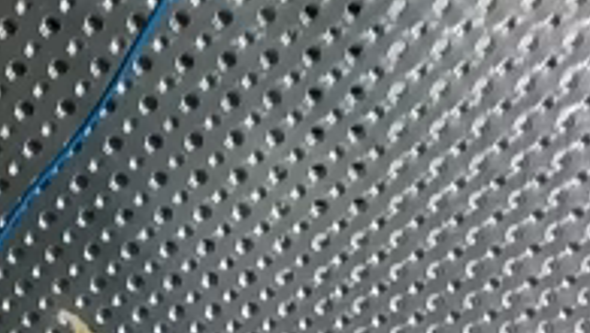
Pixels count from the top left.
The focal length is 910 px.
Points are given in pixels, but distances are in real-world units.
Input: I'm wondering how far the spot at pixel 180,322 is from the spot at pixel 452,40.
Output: The distance is about 20.6cm.
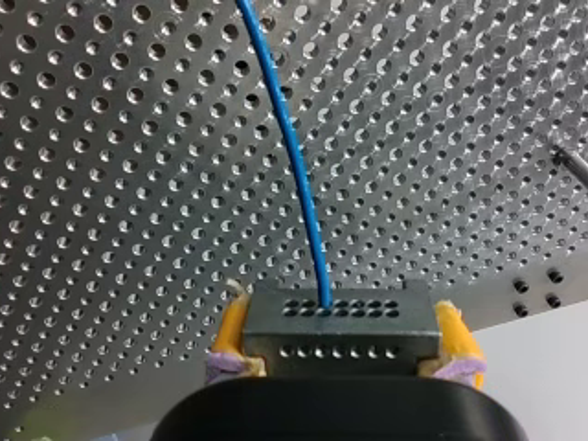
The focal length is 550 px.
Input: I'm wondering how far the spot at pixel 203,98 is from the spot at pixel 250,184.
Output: The distance is about 6.4cm.
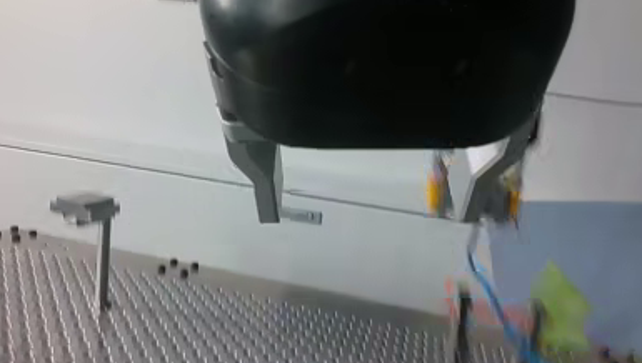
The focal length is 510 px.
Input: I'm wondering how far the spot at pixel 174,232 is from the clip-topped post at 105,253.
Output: The distance is about 67.8cm.
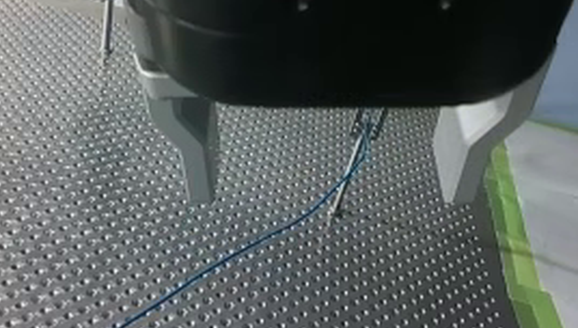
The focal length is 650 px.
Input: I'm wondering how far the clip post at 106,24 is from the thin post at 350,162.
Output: The distance is about 39.0cm.
